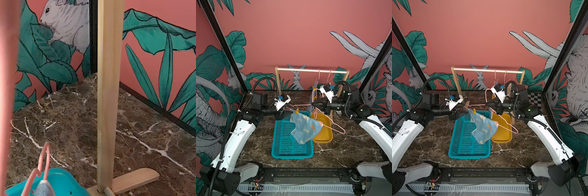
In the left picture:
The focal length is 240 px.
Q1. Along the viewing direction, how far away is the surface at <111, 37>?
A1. 0.335m

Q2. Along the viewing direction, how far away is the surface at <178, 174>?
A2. 0.578m

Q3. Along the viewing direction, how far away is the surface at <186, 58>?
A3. 0.665m

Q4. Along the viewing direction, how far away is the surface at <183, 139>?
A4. 0.654m

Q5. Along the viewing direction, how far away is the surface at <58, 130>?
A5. 0.675m

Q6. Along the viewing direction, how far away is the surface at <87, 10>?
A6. 0.821m

